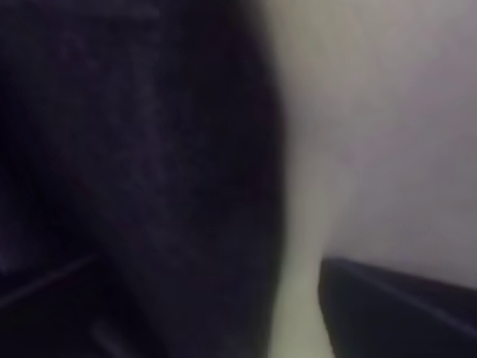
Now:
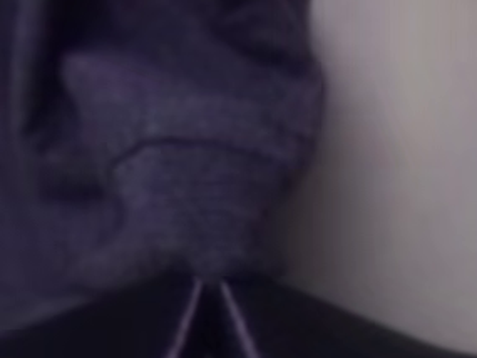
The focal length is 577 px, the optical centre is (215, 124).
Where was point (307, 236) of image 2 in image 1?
out of view
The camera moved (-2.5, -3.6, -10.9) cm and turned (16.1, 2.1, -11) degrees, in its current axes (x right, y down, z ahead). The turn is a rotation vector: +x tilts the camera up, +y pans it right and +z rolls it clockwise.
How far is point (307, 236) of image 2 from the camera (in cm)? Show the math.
Same point in image 1: out of view, so can't triangulate
Depth by eye ~ 18.7 cm
